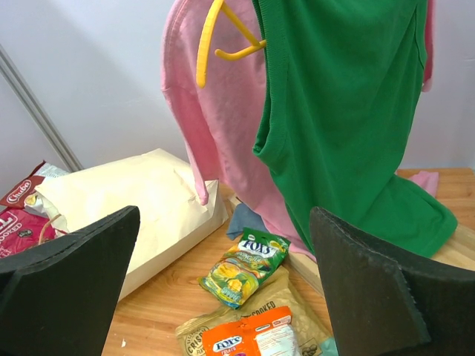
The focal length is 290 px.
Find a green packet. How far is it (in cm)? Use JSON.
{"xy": [251, 261], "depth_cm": 51.6}
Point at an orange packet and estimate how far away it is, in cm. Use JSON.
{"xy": [266, 334], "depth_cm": 40.1}
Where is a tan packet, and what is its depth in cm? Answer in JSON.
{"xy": [277, 292], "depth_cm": 46.3}
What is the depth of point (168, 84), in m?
0.380
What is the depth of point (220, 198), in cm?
62.7
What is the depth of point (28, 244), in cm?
68.3
